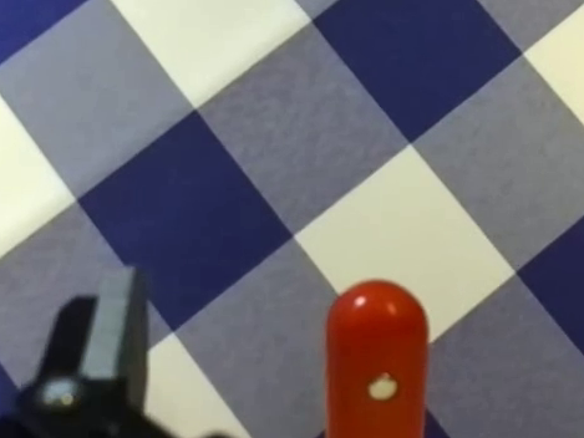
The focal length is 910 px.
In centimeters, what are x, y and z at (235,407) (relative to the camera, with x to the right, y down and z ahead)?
(-1.5, 4.9, 23.7)

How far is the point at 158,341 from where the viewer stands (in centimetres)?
23.8

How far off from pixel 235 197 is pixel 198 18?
0.05m

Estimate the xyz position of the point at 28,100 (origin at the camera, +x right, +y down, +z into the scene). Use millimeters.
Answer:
(-72, -33, 245)

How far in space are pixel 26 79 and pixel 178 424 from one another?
0.10 metres

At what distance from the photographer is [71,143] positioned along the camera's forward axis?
244 mm

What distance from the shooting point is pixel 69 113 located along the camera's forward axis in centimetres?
24.5

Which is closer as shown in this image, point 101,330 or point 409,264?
point 101,330

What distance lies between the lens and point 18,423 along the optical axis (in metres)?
0.11

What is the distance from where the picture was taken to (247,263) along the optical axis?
243mm

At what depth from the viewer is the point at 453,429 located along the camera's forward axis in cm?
24.1

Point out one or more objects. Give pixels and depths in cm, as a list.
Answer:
- red-handled spoon (377, 408): 16.3 cm

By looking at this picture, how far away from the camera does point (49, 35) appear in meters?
0.25

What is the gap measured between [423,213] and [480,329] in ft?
0.11

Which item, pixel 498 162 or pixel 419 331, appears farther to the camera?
pixel 498 162

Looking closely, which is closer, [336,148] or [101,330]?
[101,330]

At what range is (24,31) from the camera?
24.8 centimetres

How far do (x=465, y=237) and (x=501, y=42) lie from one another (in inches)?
2.18
